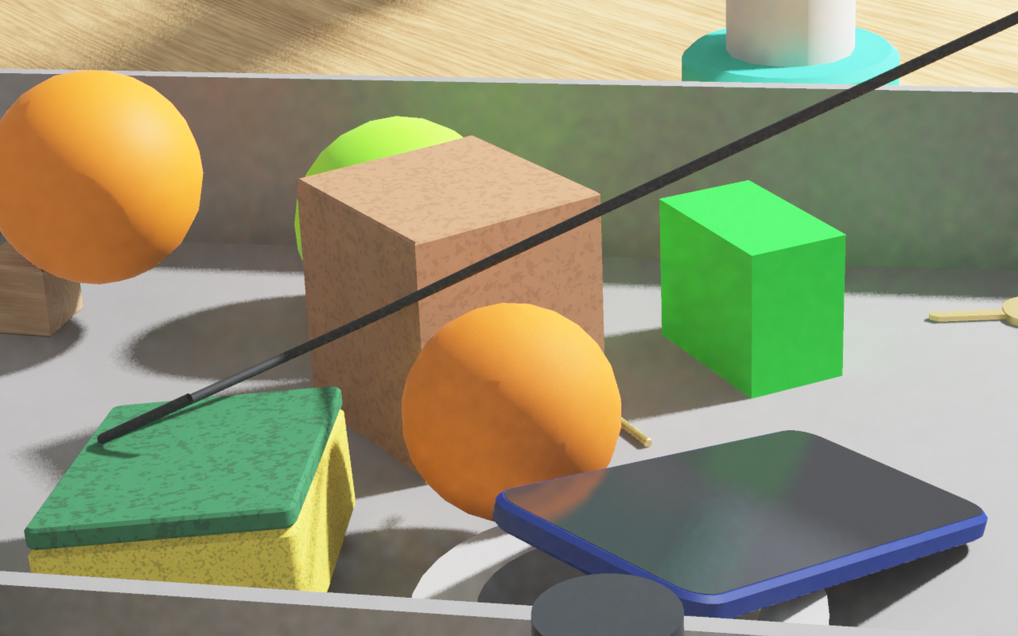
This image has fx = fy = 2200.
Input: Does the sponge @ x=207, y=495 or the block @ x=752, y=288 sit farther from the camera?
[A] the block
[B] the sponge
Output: A
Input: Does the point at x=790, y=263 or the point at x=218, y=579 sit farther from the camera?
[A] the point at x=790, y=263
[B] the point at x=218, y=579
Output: A
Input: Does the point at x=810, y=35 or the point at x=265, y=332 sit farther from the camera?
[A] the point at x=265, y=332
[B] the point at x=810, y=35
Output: B
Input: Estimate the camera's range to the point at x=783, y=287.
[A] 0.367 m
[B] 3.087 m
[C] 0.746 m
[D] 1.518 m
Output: C
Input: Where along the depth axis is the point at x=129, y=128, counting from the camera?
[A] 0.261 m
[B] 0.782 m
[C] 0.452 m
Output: B
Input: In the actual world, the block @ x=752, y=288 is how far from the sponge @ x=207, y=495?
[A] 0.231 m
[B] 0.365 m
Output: A
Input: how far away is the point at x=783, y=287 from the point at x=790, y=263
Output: 0.009 m
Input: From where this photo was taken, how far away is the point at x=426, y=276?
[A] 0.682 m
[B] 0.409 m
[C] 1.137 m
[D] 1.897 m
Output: A
